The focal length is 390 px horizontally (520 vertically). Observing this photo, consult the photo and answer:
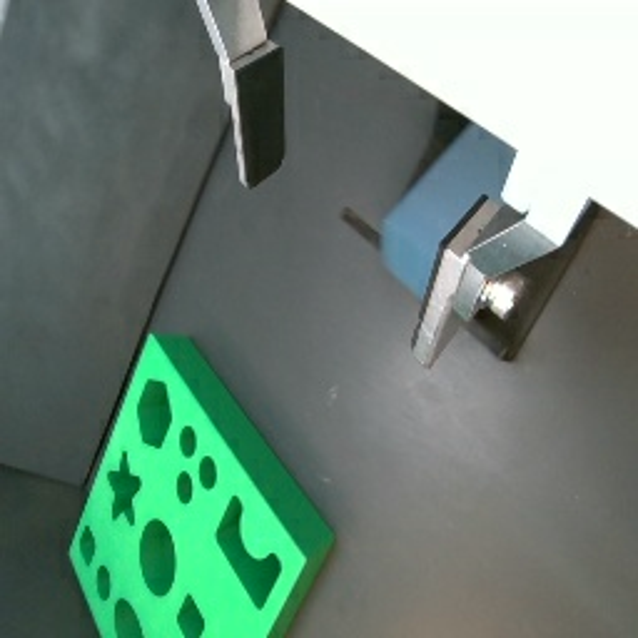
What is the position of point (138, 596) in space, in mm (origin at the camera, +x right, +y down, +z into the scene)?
(-170, 202, 379)

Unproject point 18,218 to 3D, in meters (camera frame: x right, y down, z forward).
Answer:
(-0.308, -0.082, 0.407)

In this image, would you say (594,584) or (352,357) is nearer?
(594,584)

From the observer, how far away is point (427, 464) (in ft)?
0.972

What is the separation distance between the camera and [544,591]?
253mm

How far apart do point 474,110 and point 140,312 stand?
456 millimetres

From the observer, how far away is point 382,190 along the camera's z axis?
329 mm

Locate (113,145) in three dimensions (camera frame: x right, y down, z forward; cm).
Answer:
(-20.6, -13.8, 40.3)

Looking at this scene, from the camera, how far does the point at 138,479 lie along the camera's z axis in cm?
43.4

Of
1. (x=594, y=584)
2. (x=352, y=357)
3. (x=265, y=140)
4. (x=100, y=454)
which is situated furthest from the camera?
(x=100, y=454)

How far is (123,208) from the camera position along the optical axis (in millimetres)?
424

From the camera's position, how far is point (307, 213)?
0.366m

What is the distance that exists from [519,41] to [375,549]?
1.000 feet

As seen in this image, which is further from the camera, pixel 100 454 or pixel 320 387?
pixel 100 454

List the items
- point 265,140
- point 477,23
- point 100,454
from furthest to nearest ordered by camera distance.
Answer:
1. point 100,454
2. point 265,140
3. point 477,23

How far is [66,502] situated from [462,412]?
489mm

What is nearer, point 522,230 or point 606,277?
point 522,230

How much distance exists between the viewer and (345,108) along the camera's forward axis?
13.87 inches

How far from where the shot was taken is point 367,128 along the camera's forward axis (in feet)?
1.115

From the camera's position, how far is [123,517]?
39.8 cm

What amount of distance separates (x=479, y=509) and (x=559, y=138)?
25.8 centimetres

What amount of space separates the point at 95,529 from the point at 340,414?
11.54 inches
